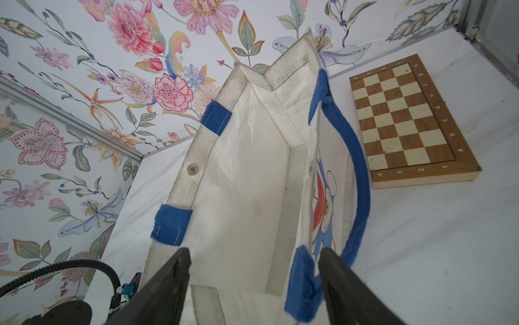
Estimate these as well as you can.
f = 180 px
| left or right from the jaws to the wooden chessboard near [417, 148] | right |
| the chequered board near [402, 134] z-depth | 30.0 cm |
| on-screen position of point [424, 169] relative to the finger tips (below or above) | above |
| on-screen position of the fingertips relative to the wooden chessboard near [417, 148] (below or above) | below |
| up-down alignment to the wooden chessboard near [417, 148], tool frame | down 2.8 cm |
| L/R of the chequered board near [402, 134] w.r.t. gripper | right |
